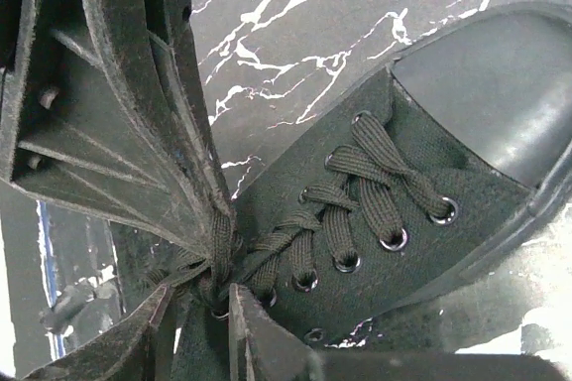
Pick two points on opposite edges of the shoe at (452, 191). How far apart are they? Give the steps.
Physical size ≈ 8.4 cm
Endpoints: (361, 79), (505, 256)
Size in pixels = √((505 - 361)² + (256 - 79)²) = 228 px
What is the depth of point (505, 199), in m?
0.131
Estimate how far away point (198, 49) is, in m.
0.266
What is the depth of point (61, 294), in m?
0.311
